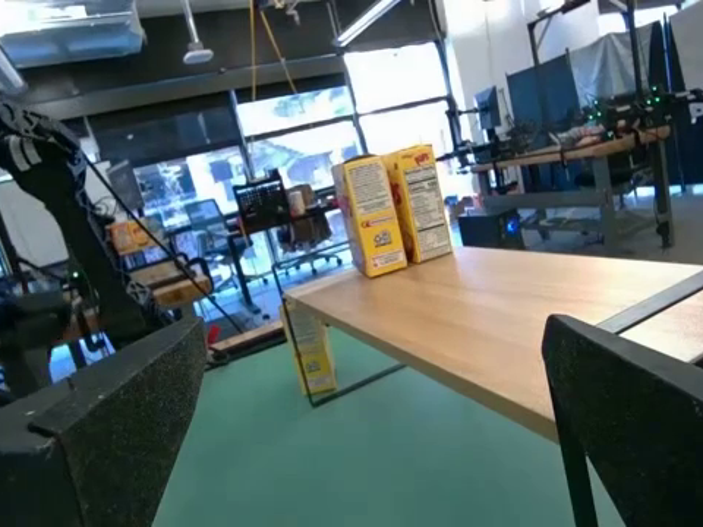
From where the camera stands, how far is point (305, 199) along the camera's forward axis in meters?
4.79

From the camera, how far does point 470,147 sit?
15.313 feet

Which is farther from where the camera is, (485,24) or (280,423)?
(485,24)

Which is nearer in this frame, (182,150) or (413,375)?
(413,375)

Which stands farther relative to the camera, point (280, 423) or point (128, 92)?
point (128, 92)

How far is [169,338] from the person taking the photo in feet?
0.30

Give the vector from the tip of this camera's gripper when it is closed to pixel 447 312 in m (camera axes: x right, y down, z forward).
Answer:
(0.063, 0.018, 0.250)

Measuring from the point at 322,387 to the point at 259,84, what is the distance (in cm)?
478.4

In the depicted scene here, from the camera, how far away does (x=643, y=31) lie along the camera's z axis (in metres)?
4.75

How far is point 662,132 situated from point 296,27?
11.385ft

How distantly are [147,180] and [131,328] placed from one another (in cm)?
449.8

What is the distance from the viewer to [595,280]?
0.35 metres

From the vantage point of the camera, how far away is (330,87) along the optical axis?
499.6cm

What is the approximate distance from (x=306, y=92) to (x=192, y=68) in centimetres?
116.3

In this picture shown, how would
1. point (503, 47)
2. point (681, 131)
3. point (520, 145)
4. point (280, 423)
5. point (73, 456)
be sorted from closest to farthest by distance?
point (73, 456)
point (280, 423)
point (520, 145)
point (503, 47)
point (681, 131)

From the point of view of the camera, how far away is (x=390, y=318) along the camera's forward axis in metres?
0.38

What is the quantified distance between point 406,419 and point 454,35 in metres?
5.17

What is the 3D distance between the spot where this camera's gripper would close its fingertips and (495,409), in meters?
0.15

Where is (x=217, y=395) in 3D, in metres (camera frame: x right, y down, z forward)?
(-0.192, 0.190, 0.678)

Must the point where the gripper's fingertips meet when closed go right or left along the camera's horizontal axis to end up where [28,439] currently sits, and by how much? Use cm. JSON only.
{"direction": "left", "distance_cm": 4.8}

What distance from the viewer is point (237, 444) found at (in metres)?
0.54

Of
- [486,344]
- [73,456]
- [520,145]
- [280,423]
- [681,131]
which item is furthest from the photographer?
[681,131]

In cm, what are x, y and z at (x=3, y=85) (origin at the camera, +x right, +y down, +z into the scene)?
(-300.6, -153.9, 401.5)

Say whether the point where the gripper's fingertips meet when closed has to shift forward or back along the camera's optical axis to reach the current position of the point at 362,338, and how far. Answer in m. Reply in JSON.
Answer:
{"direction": "forward", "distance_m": 0.265}

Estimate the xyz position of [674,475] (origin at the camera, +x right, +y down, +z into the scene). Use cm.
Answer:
(4.9, 3.2, 7.3)

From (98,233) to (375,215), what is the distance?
1.309 ft

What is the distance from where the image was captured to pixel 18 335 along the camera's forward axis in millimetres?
322
